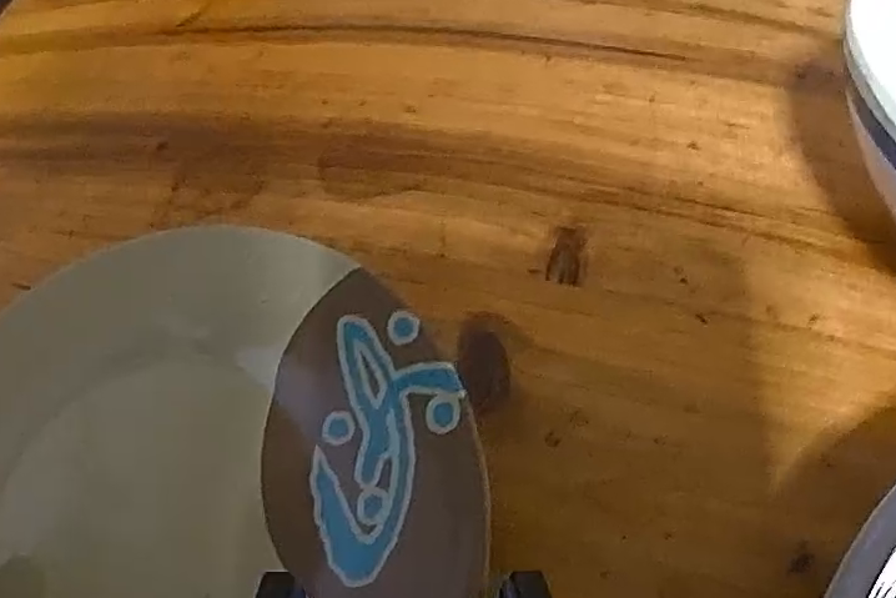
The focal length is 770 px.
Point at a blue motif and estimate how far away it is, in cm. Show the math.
Position in the image: (357, 531)
Opposite edges: (360, 586), (399, 367)
Size in pixels = sqrt((399 - 360)^2 + (586 - 367)^2) = 222 px
Actual size ≈ 4.0 cm
Distance from the camera = focal length * actual size / size in pixels = 770 * 4.0 / 222 = 13.9 cm
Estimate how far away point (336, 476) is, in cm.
13.8
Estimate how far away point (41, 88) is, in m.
0.293
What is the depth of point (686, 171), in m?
0.197
